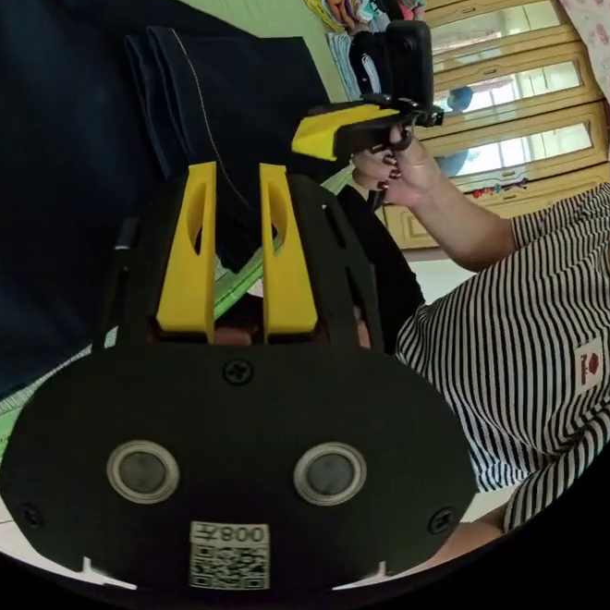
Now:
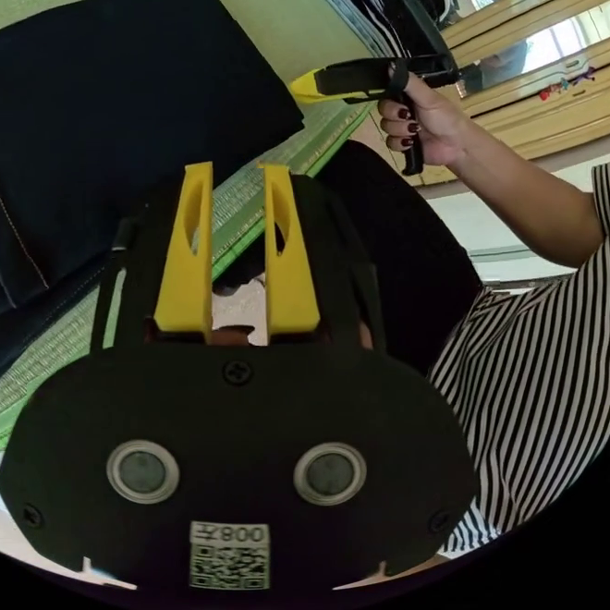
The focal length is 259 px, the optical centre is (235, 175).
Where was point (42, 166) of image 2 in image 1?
[237, 128]
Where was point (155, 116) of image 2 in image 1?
[292, 129]
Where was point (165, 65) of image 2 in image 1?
[297, 100]
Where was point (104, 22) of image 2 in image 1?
[269, 53]
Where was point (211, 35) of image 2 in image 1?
[315, 92]
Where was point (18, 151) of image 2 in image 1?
[224, 110]
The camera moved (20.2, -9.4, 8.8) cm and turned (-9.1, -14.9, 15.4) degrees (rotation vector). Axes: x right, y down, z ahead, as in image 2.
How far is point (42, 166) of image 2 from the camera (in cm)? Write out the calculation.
Same point in image 1: (237, 128)
Lens distortion: too large to triangulate
Depth ≈ 16.8 cm
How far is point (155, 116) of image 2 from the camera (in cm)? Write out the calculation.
Same point in image 1: (292, 129)
Lens distortion: small
Corrected for the turn = (292, 129) rotated by (9.1, 14.9, -15.4) degrees = (350, 53)
Parallax in x = 350 - 155 = 195 px
Pixels from centre = 350 - 235 = 115 px
Depth = (focal length · move right - pixels from centre · move ahead) / parallax = (259 · 20.2 - 115 · 8.8) / 195 = (5231.8 - 1012) / 195 = 4219.8 / 195 = 21.6 cm
